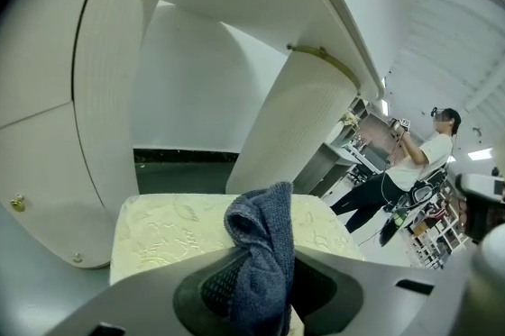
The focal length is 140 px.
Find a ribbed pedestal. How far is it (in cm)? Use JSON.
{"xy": [293, 128], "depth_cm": 41.5}
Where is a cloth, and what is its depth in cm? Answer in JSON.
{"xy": [262, 243], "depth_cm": 8.3}
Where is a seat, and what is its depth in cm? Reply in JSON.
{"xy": [162, 228], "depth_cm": 10.1}
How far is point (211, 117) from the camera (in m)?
0.668
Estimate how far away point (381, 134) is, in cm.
379.7
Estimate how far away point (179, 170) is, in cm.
70.6
